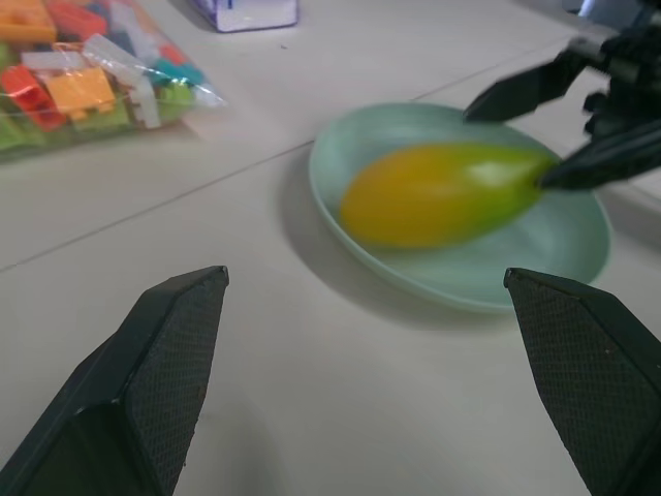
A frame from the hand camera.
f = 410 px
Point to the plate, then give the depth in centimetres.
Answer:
(563, 248), 25.2cm
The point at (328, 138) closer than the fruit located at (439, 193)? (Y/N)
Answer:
N
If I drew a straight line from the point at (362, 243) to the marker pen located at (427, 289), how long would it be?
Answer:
I can't find the marker pen in this picture.
